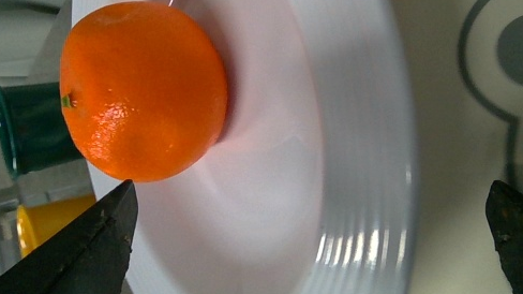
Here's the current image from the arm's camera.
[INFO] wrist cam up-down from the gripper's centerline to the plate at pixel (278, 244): 0.061 m down
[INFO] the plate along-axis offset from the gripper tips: 0.037 m
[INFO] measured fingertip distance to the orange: 0.079 m
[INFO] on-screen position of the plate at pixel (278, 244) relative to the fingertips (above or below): below
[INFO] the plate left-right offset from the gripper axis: 0.004 m to the left
